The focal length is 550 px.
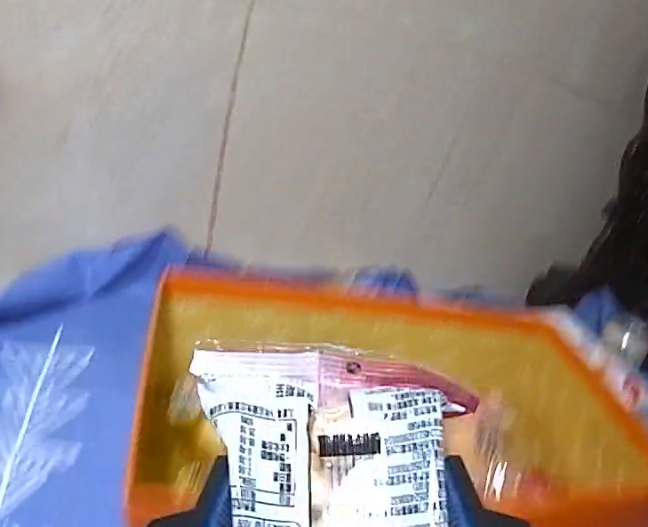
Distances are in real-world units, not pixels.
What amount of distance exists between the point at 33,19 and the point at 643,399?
2.198ft

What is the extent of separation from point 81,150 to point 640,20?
0.68m

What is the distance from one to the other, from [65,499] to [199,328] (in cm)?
16.1

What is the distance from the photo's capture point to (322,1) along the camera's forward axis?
0.50m

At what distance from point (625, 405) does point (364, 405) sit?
32.0 centimetres

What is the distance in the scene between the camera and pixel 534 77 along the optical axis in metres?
0.58

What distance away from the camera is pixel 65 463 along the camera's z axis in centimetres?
33.8

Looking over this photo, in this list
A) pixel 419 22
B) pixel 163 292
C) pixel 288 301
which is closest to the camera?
pixel 163 292

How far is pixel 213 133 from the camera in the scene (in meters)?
0.53

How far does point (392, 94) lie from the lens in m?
0.56

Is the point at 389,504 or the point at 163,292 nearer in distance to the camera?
the point at 389,504

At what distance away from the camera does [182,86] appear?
502mm

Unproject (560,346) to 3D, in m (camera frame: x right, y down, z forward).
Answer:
(0.204, 0.068, 0.437)

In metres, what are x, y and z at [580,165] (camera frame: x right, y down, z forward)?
(0.330, -0.136, 0.649)

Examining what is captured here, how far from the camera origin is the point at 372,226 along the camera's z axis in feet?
2.02

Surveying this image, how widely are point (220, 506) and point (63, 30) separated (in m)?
0.50

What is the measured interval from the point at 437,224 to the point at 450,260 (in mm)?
53

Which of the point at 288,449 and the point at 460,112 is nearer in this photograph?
the point at 288,449

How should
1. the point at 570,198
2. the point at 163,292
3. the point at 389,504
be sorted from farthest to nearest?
the point at 570,198 > the point at 163,292 > the point at 389,504

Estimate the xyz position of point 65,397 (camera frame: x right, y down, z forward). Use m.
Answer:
(-0.211, 0.103, 0.400)

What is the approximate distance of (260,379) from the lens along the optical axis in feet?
0.43

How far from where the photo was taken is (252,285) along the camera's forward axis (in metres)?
0.40

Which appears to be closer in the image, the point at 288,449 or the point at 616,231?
the point at 288,449
